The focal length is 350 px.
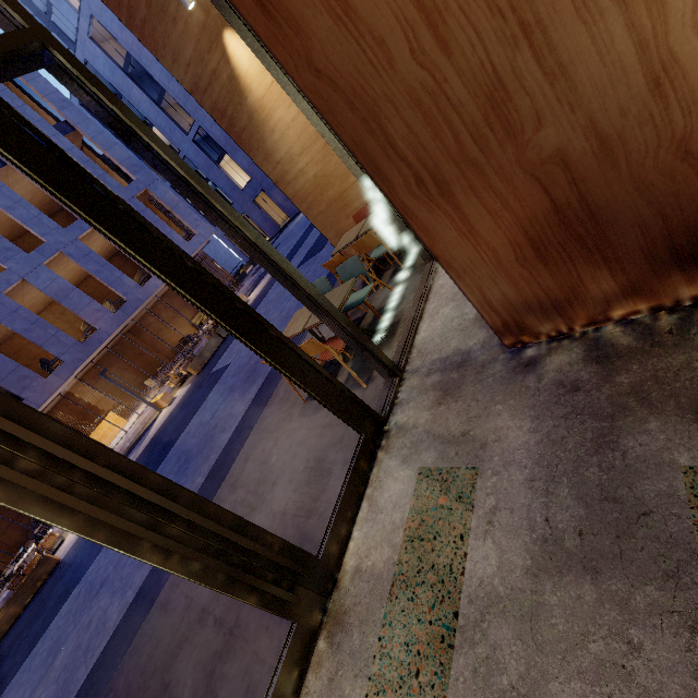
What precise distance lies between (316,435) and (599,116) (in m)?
3.55

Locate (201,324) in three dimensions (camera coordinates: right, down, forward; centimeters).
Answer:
(-1182, -196, 2792)

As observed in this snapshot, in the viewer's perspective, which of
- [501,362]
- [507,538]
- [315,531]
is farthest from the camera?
[315,531]

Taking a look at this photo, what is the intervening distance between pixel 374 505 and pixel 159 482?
5.12ft

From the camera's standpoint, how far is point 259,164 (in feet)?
22.6

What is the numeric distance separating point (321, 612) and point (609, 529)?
190 centimetres

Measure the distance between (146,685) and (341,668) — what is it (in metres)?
2.56

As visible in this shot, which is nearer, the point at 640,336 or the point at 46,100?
the point at 640,336

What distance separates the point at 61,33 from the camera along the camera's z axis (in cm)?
2911

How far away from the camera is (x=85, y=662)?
5.38m

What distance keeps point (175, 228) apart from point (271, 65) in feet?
72.7

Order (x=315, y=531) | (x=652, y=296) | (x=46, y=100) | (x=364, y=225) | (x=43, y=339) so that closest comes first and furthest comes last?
1. (x=652, y=296)
2. (x=315, y=531)
3. (x=364, y=225)
4. (x=43, y=339)
5. (x=46, y=100)

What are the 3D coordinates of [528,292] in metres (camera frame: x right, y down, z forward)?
(1.21, -0.38, 2.35)

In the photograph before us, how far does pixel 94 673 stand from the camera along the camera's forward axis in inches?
196

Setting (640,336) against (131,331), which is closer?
(640,336)

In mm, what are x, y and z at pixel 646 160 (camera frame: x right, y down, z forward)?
(1366, -865, 1604)

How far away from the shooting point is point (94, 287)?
2372cm

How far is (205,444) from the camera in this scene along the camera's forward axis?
8.12 meters

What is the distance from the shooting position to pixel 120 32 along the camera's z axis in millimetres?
25969

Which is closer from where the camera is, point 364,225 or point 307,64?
point 307,64

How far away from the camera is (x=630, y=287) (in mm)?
2076

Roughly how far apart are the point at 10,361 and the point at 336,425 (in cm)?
1715

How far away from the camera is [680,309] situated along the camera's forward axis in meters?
2.05
